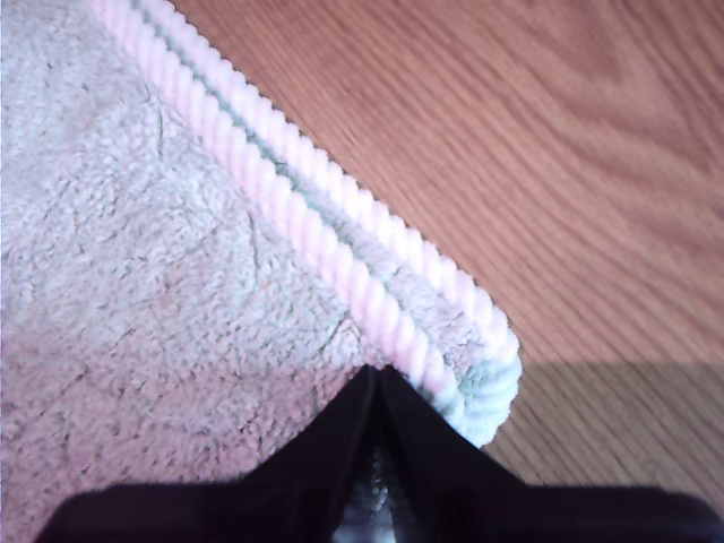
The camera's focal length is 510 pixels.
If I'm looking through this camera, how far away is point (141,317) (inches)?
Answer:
5.3 inches.
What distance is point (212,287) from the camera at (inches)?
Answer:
5.3 inches.
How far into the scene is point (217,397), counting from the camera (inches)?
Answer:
5.1 inches.
